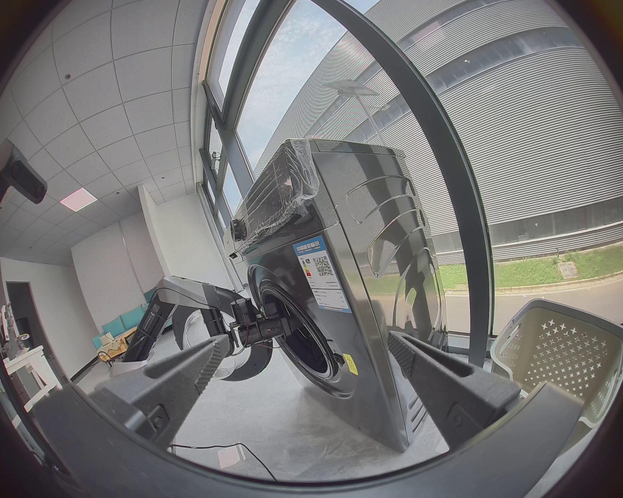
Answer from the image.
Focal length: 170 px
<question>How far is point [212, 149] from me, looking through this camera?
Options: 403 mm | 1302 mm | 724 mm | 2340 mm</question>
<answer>2340 mm</answer>
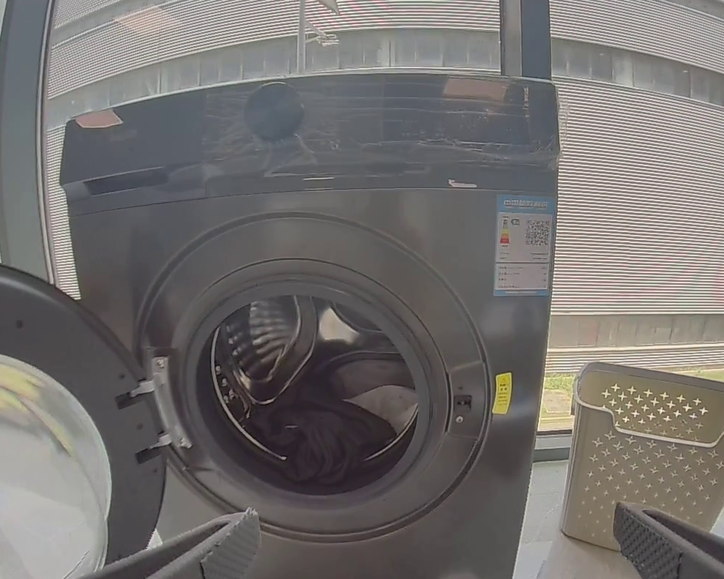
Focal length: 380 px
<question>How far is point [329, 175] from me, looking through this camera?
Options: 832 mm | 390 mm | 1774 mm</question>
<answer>390 mm</answer>
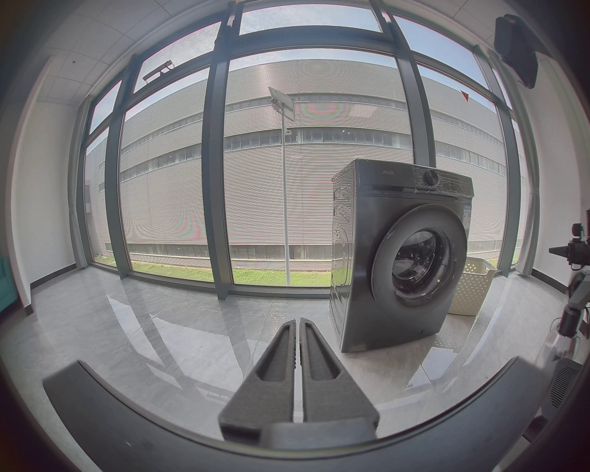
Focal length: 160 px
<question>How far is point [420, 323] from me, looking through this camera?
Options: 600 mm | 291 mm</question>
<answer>600 mm</answer>
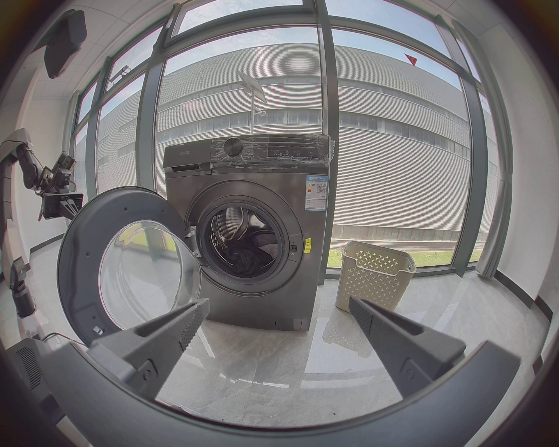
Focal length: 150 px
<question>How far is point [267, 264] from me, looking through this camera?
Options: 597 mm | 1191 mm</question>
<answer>597 mm</answer>
